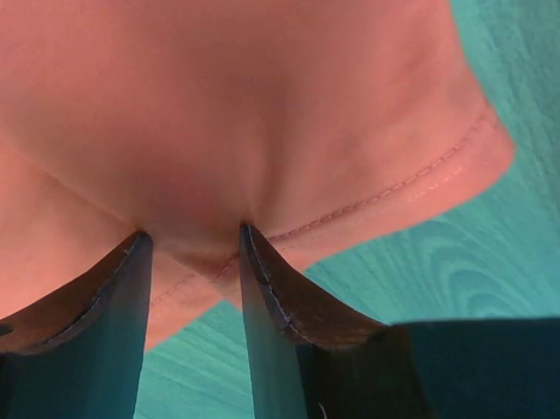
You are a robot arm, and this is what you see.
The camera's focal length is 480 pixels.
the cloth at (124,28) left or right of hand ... left
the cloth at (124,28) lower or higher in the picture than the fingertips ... higher
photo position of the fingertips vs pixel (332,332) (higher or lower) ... higher
